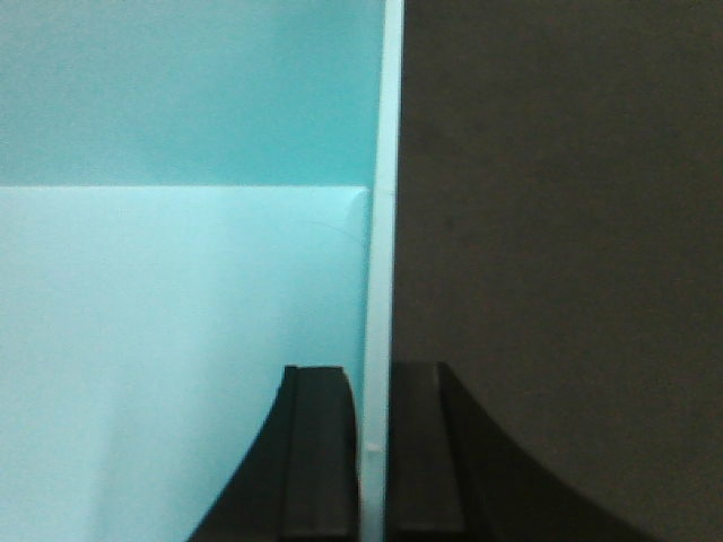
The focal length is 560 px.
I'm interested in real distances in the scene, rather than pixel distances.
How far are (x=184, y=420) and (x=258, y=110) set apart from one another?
0.401 feet

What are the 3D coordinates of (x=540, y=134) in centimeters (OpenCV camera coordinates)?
(18.0, -11.9, 56.0)

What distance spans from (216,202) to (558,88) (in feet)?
1.551

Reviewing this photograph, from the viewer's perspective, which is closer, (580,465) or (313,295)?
(313,295)

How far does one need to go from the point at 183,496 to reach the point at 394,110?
155 millimetres

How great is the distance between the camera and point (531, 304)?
45.8 cm

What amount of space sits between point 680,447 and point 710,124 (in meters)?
0.328

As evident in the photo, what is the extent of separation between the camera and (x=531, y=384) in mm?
424

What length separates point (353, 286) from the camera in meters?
0.230

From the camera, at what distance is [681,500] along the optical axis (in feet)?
1.237

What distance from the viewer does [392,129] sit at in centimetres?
13.4

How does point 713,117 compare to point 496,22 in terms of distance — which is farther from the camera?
point 496,22

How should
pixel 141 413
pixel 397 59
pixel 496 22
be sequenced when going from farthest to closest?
1. pixel 496 22
2. pixel 141 413
3. pixel 397 59

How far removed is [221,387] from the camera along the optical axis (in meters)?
0.203

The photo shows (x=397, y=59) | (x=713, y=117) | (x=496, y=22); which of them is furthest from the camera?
(x=496, y=22)

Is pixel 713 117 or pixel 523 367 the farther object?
pixel 713 117

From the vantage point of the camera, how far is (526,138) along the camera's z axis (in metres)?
0.560

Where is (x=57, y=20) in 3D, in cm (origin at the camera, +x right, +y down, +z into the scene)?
(-10.2, -7.8, 18.8)

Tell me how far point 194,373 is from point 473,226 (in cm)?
34.6

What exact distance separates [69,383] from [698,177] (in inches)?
21.02

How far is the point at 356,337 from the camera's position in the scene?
0.220 meters

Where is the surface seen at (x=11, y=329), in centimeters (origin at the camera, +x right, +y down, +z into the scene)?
(-12.9, 2.8, 20.8)

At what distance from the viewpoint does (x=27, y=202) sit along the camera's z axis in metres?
0.237
